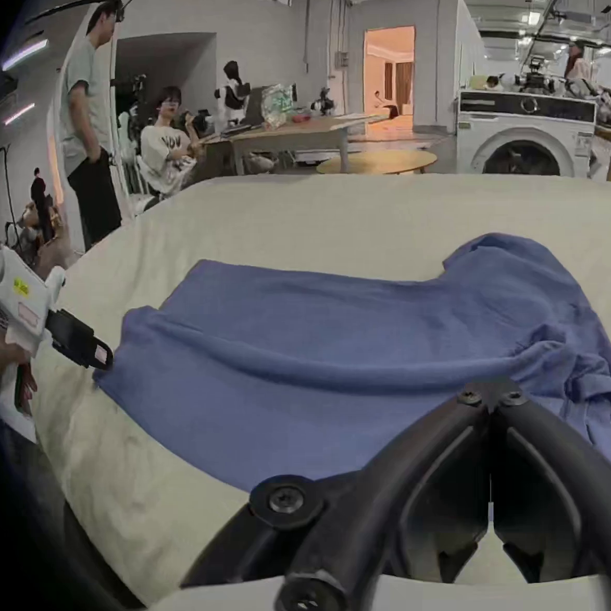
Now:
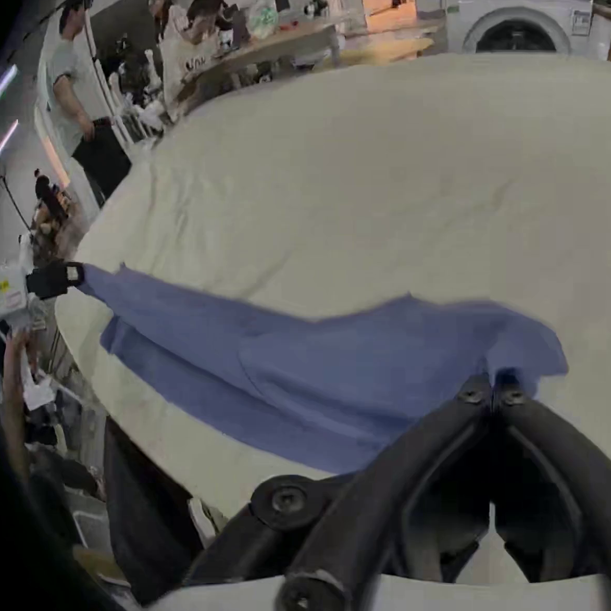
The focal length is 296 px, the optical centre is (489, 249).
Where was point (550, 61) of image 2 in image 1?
[570, 187]
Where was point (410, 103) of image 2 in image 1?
[439, 227]
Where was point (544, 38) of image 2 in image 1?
[546, 159]
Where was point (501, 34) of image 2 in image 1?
[503, 153]
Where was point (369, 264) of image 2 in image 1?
hidden
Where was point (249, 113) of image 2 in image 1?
[253, 204]
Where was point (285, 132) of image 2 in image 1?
[296, 237]
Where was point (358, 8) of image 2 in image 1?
[359, 113]
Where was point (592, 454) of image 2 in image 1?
on the gripper
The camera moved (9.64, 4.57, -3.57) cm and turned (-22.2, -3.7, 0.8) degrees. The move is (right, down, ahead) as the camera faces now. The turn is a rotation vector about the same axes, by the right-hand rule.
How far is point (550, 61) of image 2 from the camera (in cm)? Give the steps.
Same point in image 1: (570, 187)
Lens distortion: too large to triangulate
Estimated depth ≈ 77.2 cm
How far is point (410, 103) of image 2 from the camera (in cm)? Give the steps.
Same point in image 1: (439, 227)
Lens distortion: too large to triangulate
Estimated depth ≈ 54.1 cm
